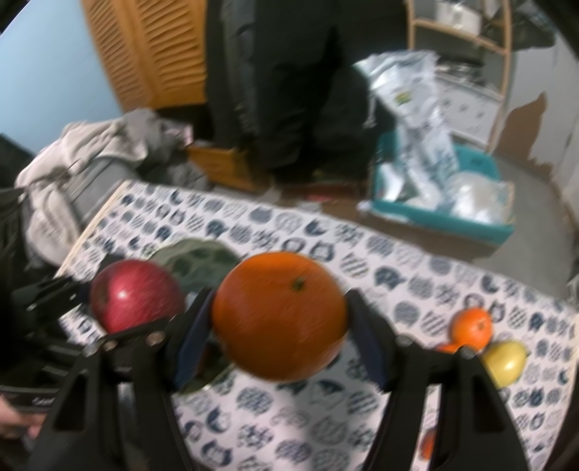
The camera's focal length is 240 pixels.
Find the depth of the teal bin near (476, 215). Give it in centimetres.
39.2
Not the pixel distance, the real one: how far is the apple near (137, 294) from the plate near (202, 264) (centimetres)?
26.6
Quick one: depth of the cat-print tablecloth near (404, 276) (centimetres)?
31.1
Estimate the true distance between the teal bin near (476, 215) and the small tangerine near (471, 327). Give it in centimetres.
29.6
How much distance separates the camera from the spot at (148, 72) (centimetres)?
61.9
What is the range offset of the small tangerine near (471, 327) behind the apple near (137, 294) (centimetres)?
9.3
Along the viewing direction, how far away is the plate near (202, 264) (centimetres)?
38.2
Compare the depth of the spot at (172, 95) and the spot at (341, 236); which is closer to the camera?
spot at (341, 236)
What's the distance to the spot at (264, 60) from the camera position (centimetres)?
38.1
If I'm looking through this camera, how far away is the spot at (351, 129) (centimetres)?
51.1
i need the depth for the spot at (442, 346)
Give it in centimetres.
23.4
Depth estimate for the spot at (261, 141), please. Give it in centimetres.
54.2
